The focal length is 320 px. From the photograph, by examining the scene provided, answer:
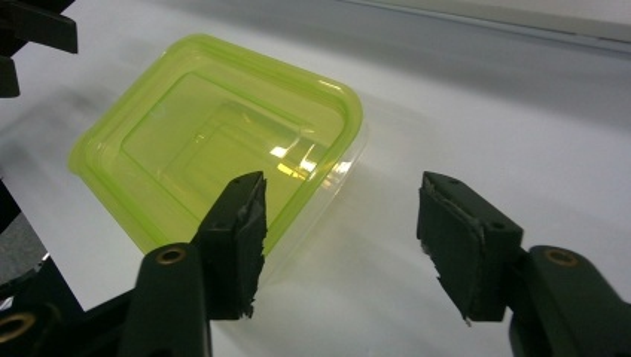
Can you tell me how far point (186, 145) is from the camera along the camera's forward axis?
219 mm

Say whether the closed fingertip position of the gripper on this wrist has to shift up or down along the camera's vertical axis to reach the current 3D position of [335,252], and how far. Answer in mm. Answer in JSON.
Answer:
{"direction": "down", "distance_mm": 31}

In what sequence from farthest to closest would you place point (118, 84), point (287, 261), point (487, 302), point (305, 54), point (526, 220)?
point (118, 84) > point (305, 54) > point (287, 261) > point (526, 220) > point (487, 302)

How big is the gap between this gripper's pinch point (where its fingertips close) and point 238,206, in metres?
0.04

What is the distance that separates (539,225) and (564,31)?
109 mm

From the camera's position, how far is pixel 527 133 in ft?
0.53

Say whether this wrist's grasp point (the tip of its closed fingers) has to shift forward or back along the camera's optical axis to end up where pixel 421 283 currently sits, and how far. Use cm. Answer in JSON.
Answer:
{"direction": "forward", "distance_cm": 3.5}

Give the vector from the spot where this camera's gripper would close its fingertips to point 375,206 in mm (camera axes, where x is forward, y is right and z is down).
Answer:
(58, 23, 8)

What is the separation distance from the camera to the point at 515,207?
149mm

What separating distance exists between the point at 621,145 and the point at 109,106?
1.171 feet

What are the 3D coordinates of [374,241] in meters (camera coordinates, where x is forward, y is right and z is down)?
(0.162, 0.030, 0.032)

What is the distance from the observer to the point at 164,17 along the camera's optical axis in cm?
32.9

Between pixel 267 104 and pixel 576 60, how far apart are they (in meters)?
0.18

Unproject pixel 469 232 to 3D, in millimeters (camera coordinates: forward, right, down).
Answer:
(73, 35, 12)

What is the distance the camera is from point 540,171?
5.98 inches

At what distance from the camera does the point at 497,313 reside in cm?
7.3

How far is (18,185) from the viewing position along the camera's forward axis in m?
0.28

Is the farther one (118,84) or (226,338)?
(118,84)

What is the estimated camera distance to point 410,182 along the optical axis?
0.17 metres

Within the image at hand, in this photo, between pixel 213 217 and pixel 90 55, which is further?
pixel 90 55

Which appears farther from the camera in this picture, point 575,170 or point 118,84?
point 118,84

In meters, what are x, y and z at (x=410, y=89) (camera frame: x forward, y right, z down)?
(0.196, 0.058, -0.053)

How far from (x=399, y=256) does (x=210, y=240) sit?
0.11 m

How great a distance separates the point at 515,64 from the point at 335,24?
127 millimetres

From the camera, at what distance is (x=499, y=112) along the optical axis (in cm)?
17.2

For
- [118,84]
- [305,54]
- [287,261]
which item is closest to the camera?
[287,261]

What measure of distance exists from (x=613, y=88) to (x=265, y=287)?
0.657 ft
